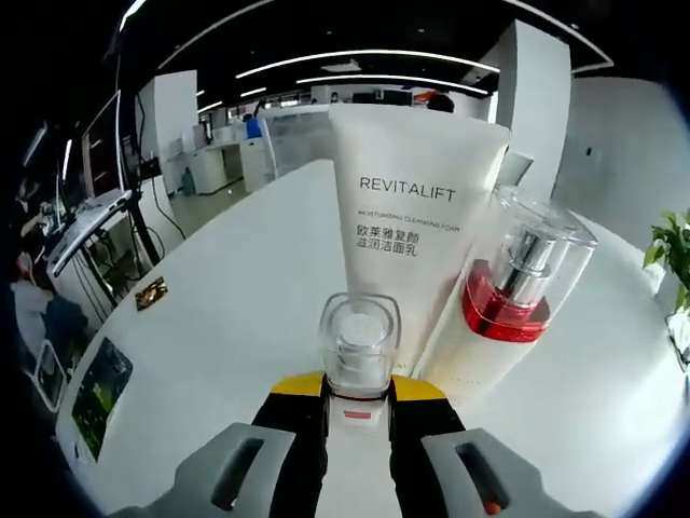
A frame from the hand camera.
In this photo, of the white counter at (216, 324) and the spot at (377, 79), the more distant one is the spot at (377, 79).
The depth at the pump bottle at (509, 302) is 70 mm.
The Euclidean distance from the white counter at (216, 324) to the pump bottle at (509, 302) measures 261 mm.
Measured from the camera, the spot at (415, 365) is 121 mm away.
Seen from the camera, the spot at (203, 375) lies at a depth of 163 mm.
The direct distance between the white REVITALIFT cleanser tube at (412, 216) and the spot at (488, 398) works out to 184 mm.
